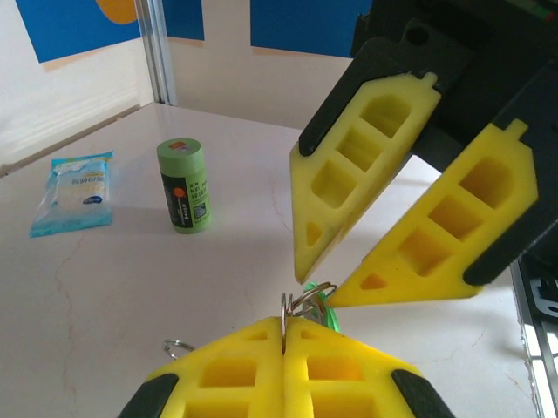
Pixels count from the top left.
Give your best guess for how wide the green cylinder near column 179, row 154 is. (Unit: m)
Around 0.047 m.

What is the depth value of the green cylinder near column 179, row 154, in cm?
Around 36.8 cm.

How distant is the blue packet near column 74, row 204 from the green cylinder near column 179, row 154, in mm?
Around 191 mm.

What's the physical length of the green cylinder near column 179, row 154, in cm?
Around 11.3 cm.

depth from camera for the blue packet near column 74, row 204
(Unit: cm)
Around 45.0 cm.

